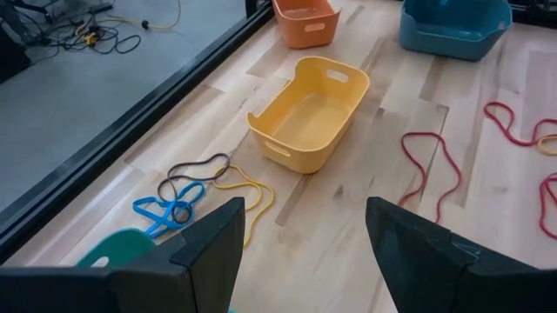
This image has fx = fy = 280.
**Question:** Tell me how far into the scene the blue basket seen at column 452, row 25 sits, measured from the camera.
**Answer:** approximately 0.492 meters

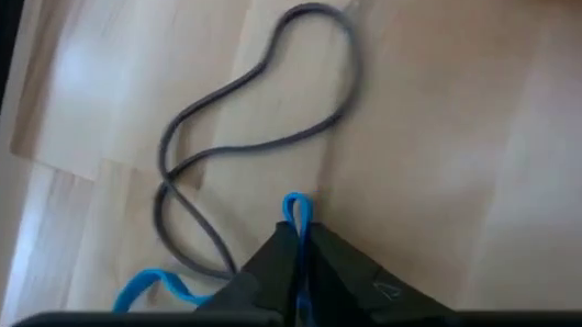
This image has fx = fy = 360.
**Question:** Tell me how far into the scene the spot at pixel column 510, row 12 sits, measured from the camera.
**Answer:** approximately 0.105 meters

